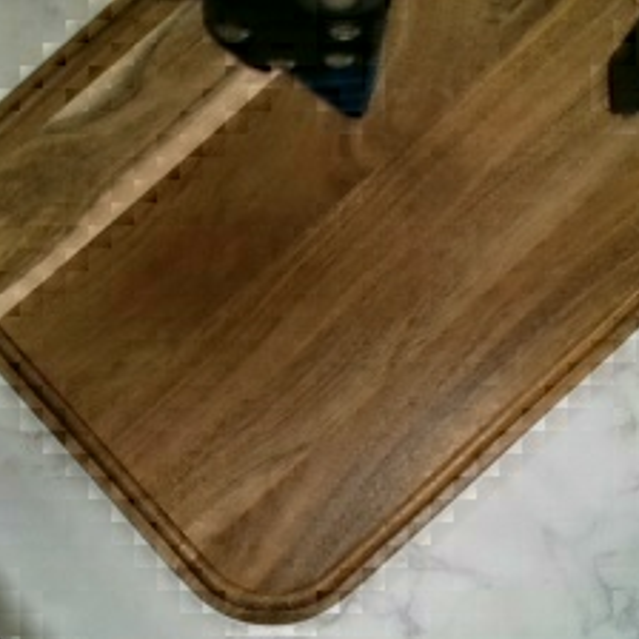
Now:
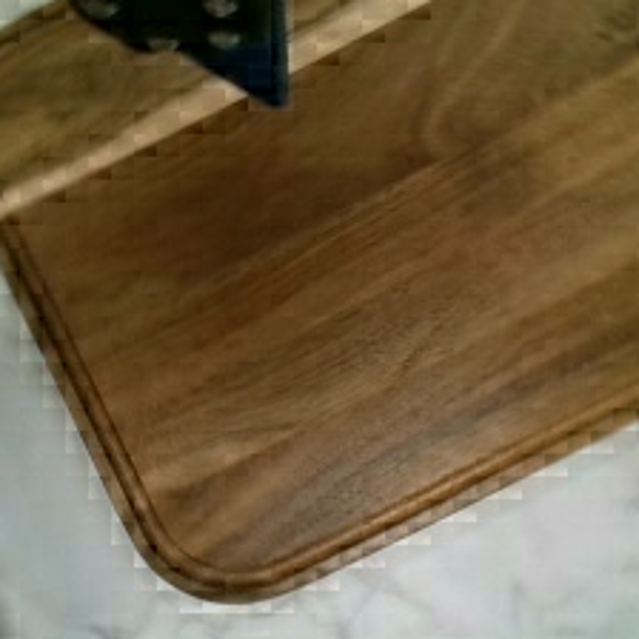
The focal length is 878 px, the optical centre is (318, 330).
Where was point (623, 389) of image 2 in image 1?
[591, 330]
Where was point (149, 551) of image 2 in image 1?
[212, 597]
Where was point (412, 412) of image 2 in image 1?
[410, 403]
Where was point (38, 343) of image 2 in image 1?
[55, 434]
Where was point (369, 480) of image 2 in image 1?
[389, 475]
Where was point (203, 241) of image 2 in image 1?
[181, 301]
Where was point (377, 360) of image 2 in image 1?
[367, 365]
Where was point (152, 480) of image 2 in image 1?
[195, 531]
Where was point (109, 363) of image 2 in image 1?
[127, 435]
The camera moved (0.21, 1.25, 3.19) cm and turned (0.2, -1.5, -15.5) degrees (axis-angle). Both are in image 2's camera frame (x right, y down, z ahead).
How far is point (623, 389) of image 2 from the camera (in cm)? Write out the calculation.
Match in image 1: (591, 330)
Lens distortion: small
Without the rotation = (591, 330) rotated by (-0.2, 1.5, 15.5) degrees = (606, 410)
Shift in y = 410 - 389 = 21 px
Pixels from centre = 410 - 330 = 80 px
Depth = (focal length × move down - pixels from centre × move ahead) / shift = (878 × 1.25 - 80 × 3.19) / 21 = (1097.5 - 255.2) / 21 = 842.3 / 21 = 40.1 cm
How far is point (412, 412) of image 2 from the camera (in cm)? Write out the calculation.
Match in image 1: (410, 403)
Lens distortion: small
Without the rotation = (410, 403) rotated by (-0.2, 1.5, 15.5) degrees = (410, 431)
Shift in y = 431 - 412 = 19 px
Pixels from centre = 431 - 330 = 101 px
Depth = (focal length × move down - pixels from centre × move ahead) / shift = (878 × 1.25 - 101 × 3.19) / 19 = (1097.5 - 322.19) / 19 = 775.31 / 19 = 40.8 cm
